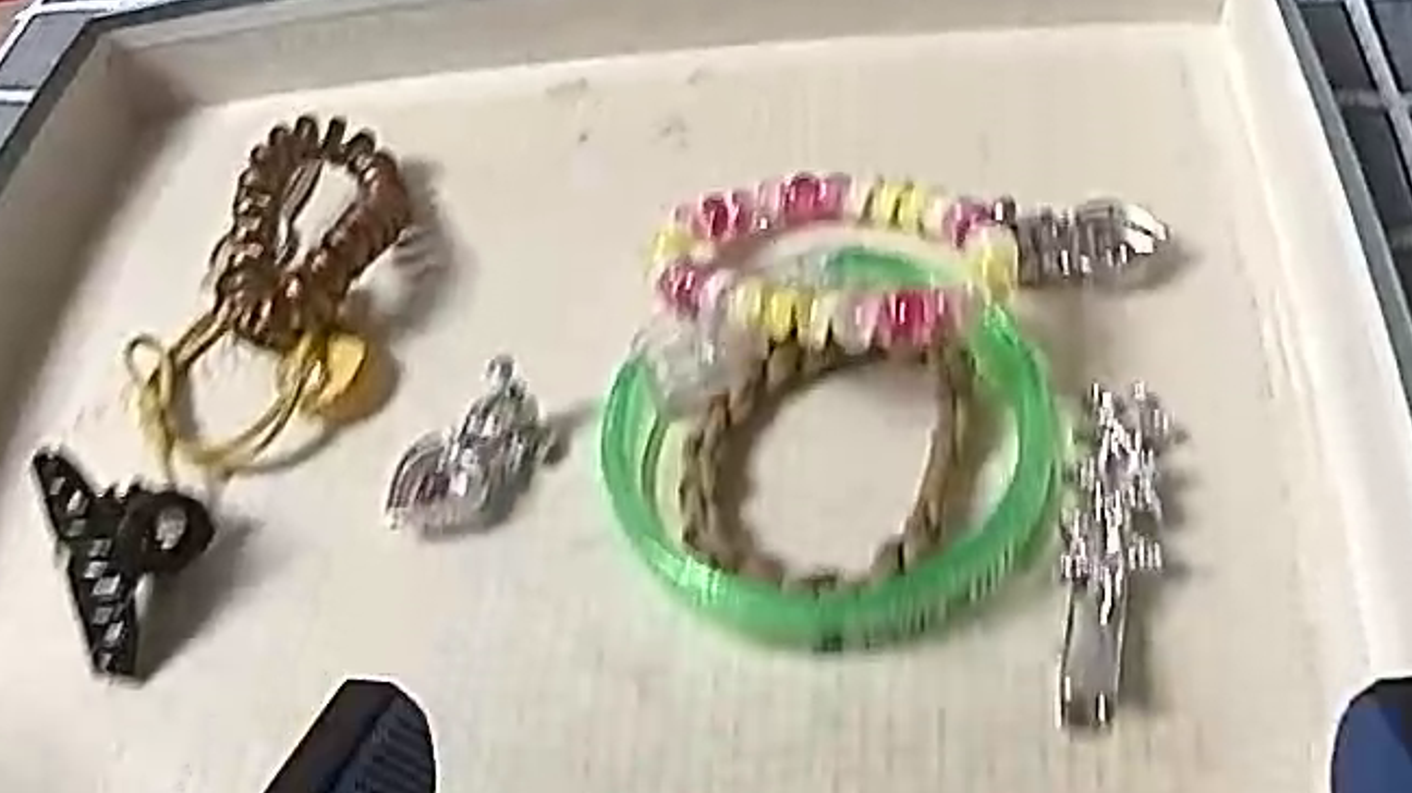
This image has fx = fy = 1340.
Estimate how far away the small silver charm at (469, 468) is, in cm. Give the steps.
True span: about 3.2 cm
Edge pixels: (413, 530), (534, 399)
Span in the image = sqrt((534 - 413)^2 + (530 - 399)^2) = 178 px
Depth = focal length * true span / span in the image = 1340 * 3.2 / 178 = 24.1 cm
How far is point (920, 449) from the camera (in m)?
0.228
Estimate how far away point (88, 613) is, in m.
0.208
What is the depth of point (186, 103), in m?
0.319
